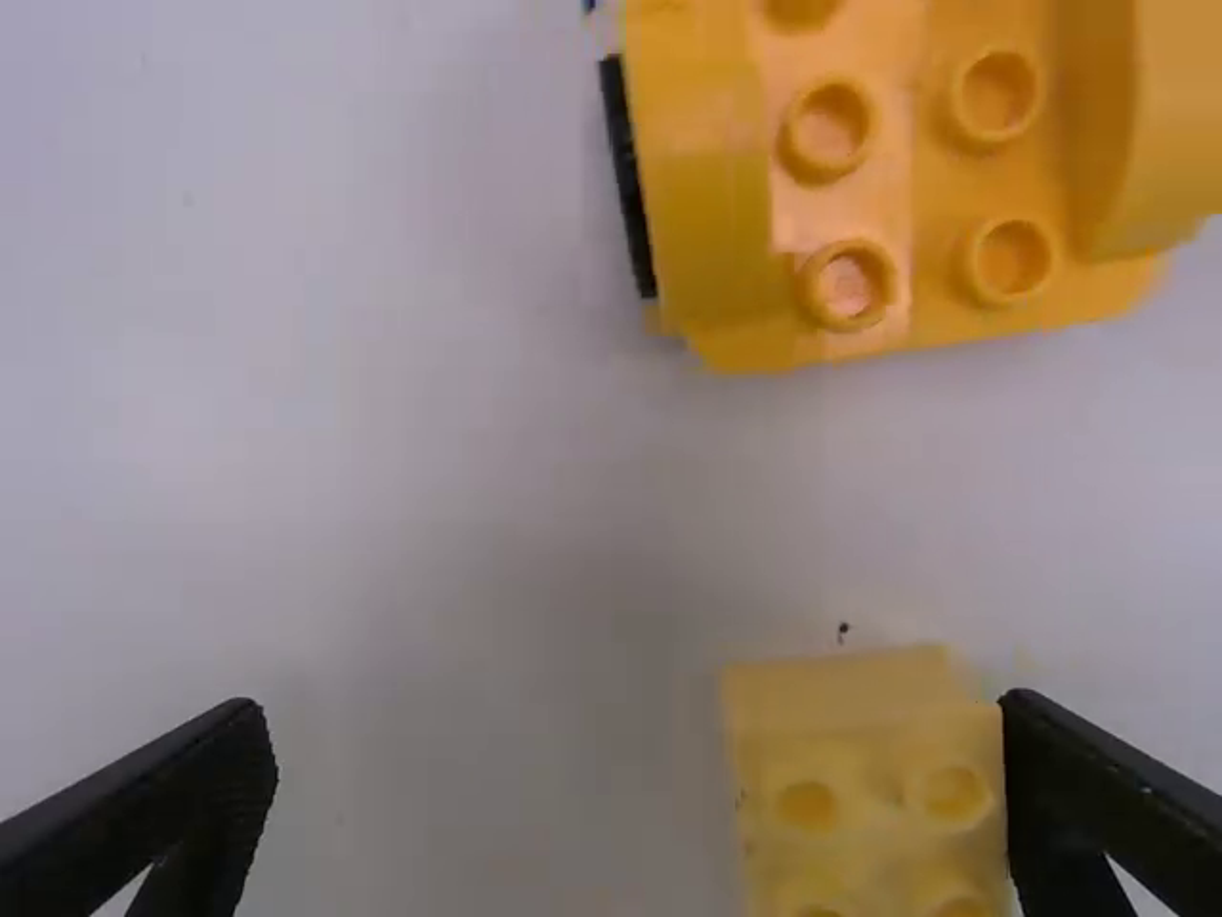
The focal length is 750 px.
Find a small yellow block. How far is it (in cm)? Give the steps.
Location: (869, 734)
Edge pixels: (735, 794), (1004, 779)
Size in pixels = sqrt((1004 - 735)^2 + (794 - 779)^2) = 269 px
True size: about 3.0 cm
Depth = focal length * true size / size in pixels = 750 * 3.0 / 269 = 8.4 cm
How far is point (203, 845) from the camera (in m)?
0.082
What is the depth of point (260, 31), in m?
0.096
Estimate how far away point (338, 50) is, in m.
0.096
